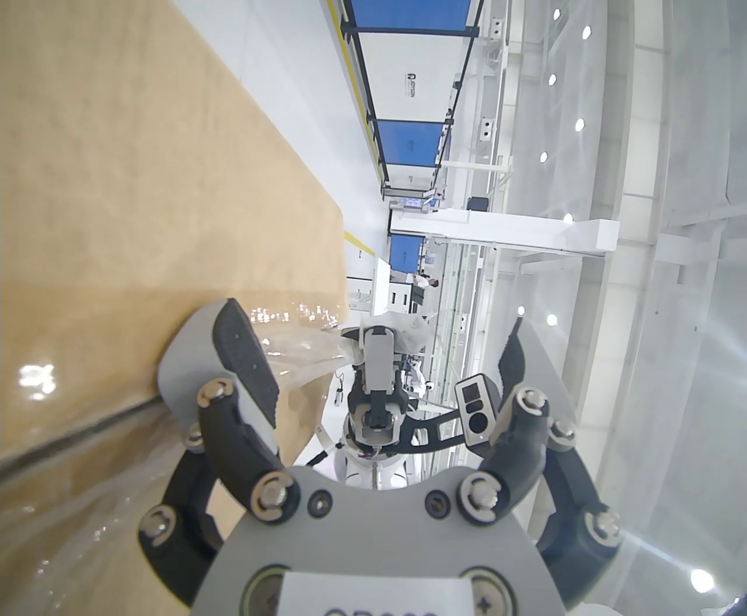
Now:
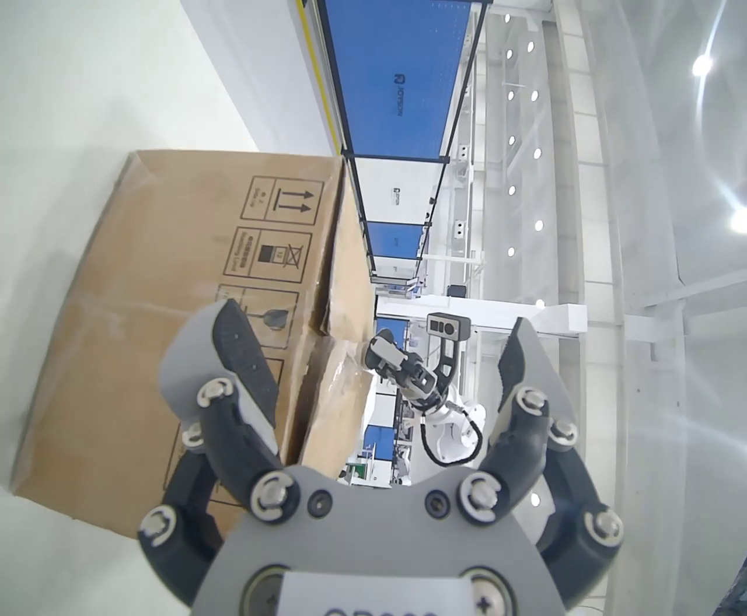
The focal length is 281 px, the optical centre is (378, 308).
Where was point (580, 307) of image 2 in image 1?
[613, 223]
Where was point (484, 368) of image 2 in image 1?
[500, 286]
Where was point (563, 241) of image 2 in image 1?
[605, 145]
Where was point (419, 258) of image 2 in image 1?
[437, 165]
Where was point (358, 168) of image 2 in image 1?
[363, 47]
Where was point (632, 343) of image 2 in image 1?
[661, 265]
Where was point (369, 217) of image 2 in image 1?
[379, 114]
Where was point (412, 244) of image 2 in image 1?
[430, 148]
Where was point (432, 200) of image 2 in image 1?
[455, 85]
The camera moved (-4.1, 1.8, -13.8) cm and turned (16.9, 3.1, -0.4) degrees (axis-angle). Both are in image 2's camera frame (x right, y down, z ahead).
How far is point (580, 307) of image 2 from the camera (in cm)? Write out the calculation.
Match in image 1: (613, 223)
Lens distortion: too large to triangulate
Depth by eye ≈ 508.4 cm
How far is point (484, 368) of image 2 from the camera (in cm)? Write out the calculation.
Match in image 1: (500, 286)
Lens distortion: small
Without the rotation = (500, 286) rotated by (-16.9, -3.1, 0.4) degrees = (484, 370)
Parallax in y = 370 - 368 = 2 px, too small to triangulate
Depth by eye ≈ 647.7 cm
